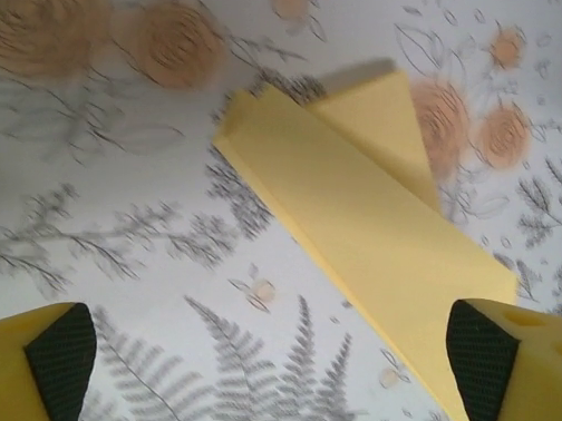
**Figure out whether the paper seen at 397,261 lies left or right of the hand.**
right

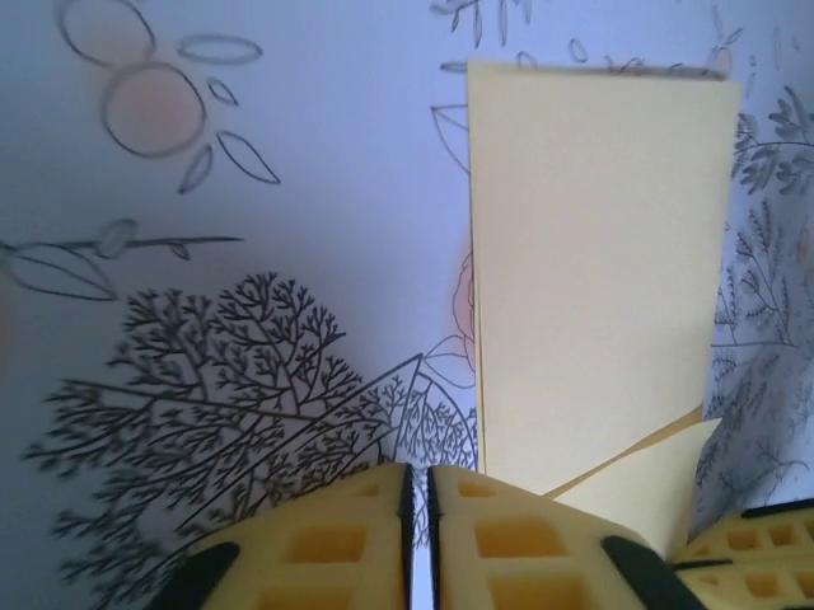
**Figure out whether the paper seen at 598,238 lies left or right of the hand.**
right

